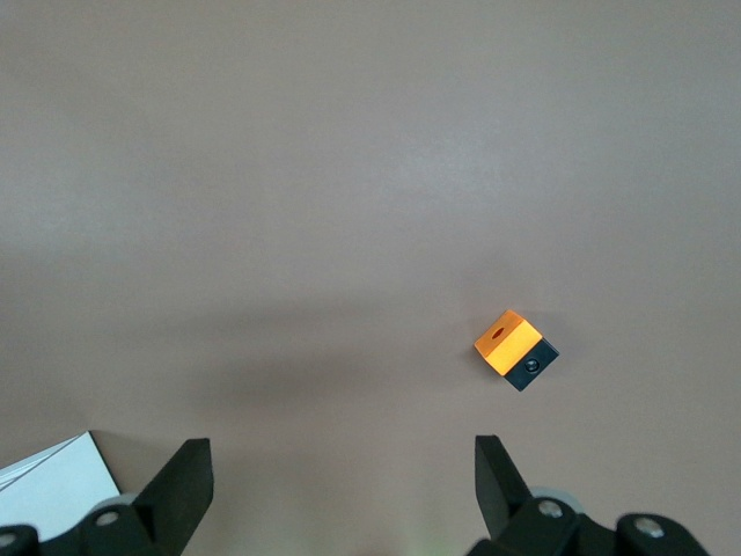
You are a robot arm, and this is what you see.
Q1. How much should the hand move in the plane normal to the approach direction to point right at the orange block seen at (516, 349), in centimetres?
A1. 19.5 centimetres to the right, then 7.3 centimetres down

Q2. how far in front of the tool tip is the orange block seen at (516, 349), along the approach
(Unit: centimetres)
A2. 39.0 centimetres

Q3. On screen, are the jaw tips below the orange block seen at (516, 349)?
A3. yes

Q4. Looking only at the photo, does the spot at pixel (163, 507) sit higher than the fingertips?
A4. no

